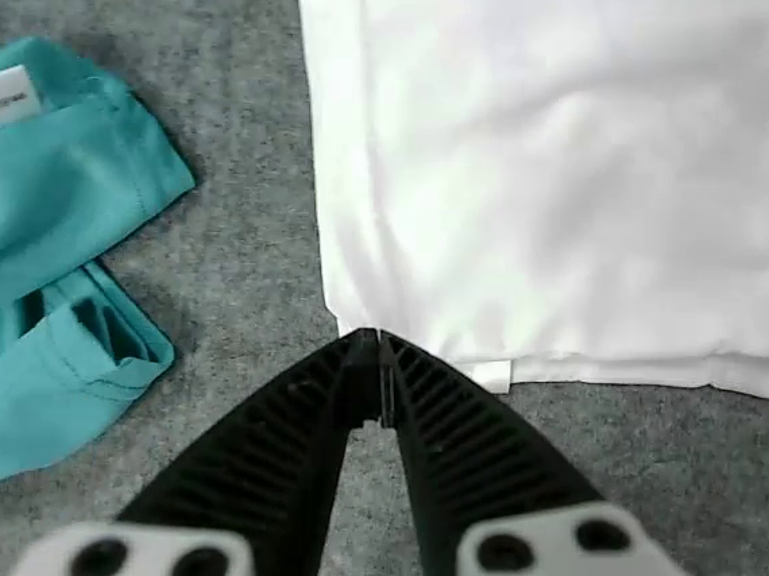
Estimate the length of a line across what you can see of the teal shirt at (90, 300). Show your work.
Actual size ≈ 13.1 cm
Endpoints: (90, 61), (90, 440)
Size in the image = 440 - 61 = 379 px
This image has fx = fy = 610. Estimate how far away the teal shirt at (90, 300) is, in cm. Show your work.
Depth = focal length · actual size / size in the image = 610 · 13.1 / 379 = 21.1 cm
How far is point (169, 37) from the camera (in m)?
0.22
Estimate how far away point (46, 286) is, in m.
0.22
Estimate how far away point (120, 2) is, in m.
0.22
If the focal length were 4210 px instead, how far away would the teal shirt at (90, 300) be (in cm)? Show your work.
Depth = focal length · actual size / size in the image = 4210 · 13.1 / 379 = 145.5 cm
